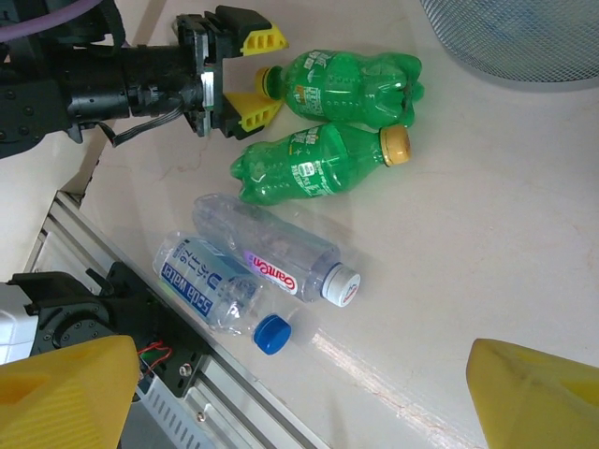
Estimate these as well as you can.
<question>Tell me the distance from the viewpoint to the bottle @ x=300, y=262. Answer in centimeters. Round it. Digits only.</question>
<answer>30</answer>
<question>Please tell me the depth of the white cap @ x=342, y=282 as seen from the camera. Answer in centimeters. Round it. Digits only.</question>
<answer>29</answer>
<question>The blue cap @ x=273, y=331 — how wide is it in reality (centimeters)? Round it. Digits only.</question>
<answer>3</answer>
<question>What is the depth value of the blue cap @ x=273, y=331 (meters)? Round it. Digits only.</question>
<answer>0.32</answer>
